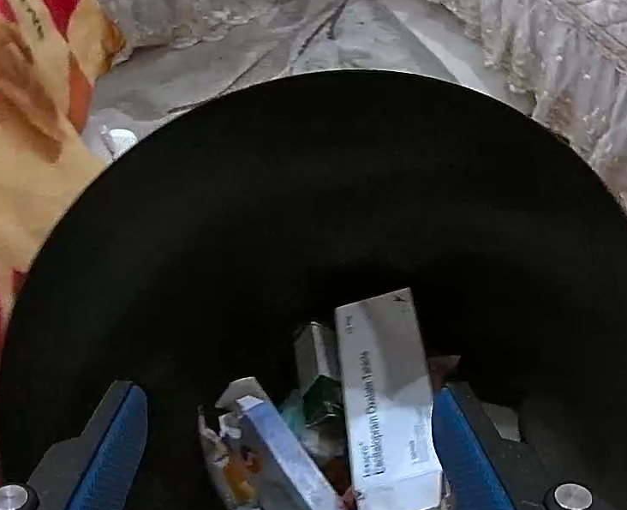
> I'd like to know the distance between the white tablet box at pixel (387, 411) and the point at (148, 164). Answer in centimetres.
15.2 centimetres
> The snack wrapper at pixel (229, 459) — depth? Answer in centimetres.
26.5 centimetres
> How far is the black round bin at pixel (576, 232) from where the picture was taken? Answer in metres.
0.159 metres
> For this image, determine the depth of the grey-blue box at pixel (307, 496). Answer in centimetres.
24.2 centimetres
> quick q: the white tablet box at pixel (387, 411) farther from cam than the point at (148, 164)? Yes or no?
yes
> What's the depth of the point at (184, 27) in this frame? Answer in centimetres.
99.4 centimetres
